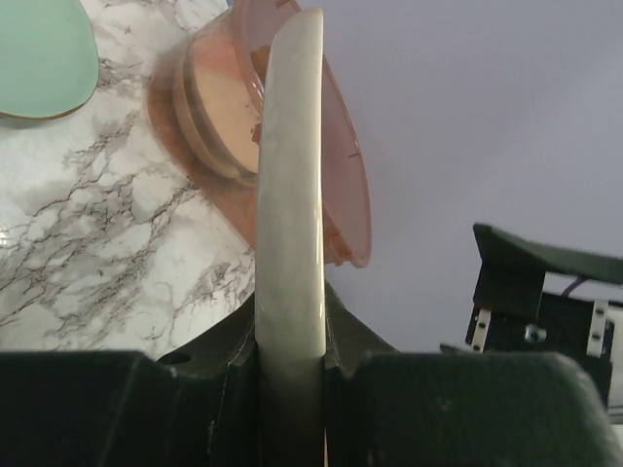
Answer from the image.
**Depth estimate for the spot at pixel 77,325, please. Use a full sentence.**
The range from the camera to the spot at pixel 77,325 is 12.5 in.

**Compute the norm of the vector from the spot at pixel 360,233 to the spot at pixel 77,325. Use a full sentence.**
The straight-line distance between the spot at pixel 360,233 and the spot at pixel 77,325 is 17.8 in.

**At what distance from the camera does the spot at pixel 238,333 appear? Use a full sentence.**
The picture puts the spot at pixel 238,333 at a depth of 3.6 in.

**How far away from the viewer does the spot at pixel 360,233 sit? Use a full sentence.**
From the lens, the spot at pixel 360,233 is about 26.1 in away.

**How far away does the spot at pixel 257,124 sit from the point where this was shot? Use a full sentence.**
The range from the camera to the spot at pixel 257,124 is 15.9 in.

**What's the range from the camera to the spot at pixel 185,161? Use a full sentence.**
From the viewpoint of this photo, the spot at pixel 185,161 is 19.4 in away.

